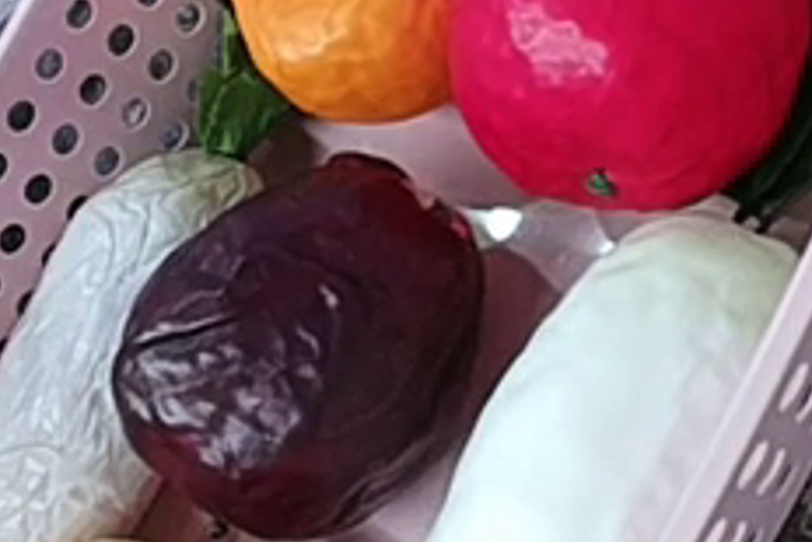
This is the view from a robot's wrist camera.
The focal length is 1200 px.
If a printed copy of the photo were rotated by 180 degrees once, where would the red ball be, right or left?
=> Left.
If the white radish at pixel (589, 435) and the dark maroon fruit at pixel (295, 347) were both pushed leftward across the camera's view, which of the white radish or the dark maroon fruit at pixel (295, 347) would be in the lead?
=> The dark maroon fruit.
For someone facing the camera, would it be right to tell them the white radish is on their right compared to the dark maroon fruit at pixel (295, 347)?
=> No.
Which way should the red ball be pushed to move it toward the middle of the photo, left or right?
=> Left.
